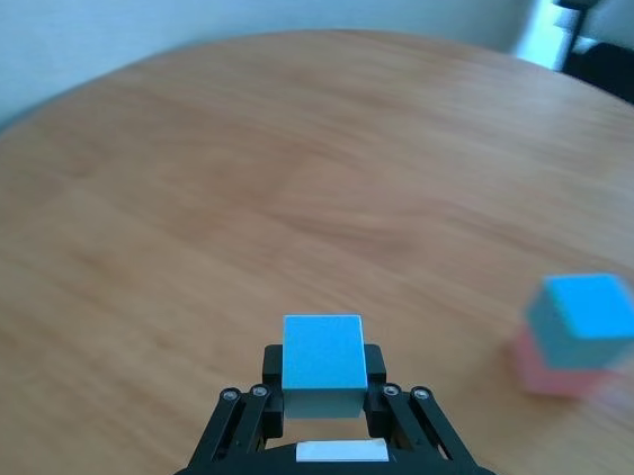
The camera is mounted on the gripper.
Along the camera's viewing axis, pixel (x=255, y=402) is 14.0 cm out.
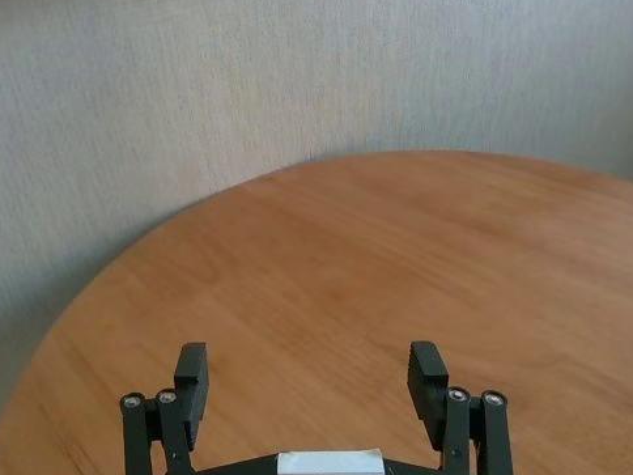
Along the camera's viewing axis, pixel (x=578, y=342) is 35.9 cm out.
